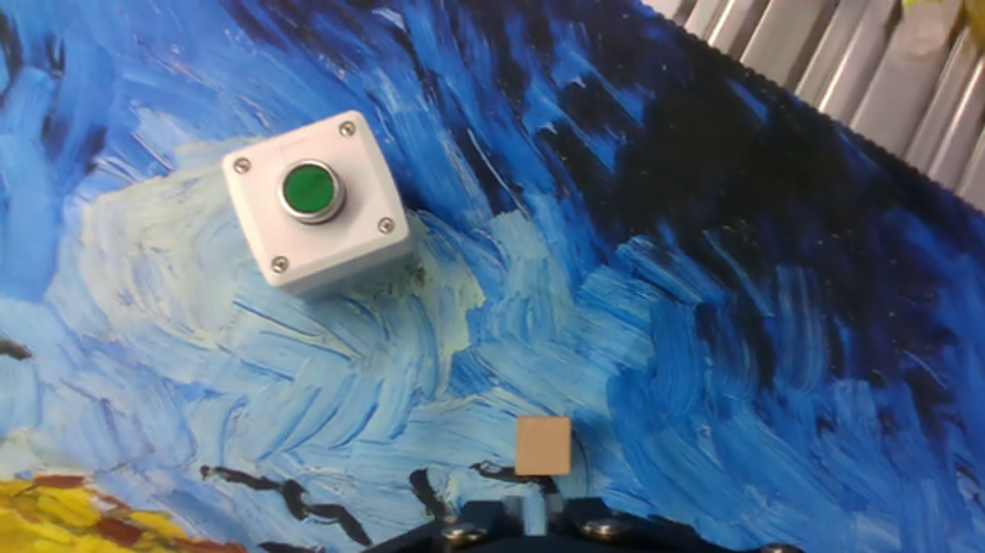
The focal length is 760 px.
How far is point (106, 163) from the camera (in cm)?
43.1
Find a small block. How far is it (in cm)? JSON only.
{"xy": [545, 455], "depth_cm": 40.2}
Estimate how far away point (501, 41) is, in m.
0.459
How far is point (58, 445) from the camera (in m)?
0.409
